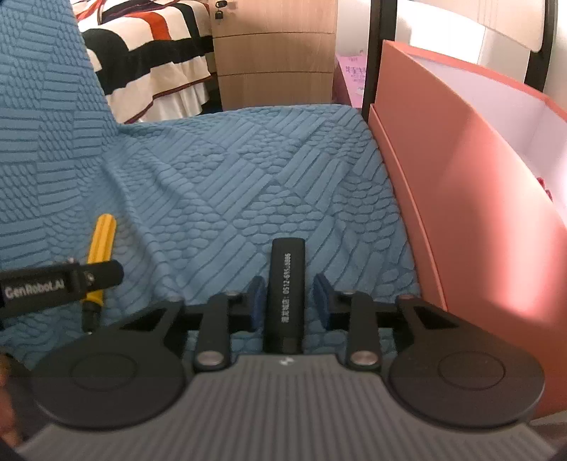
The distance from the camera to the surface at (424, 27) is 75.7 centimetres.
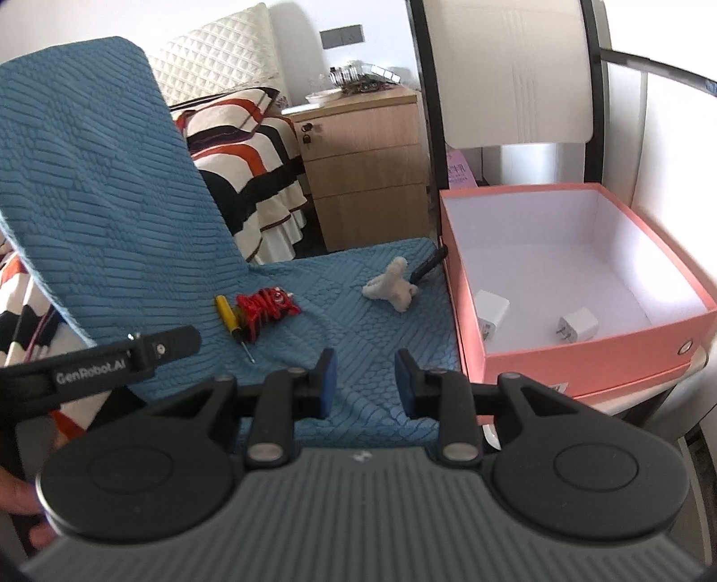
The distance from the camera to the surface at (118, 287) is 34.3 centimetres.
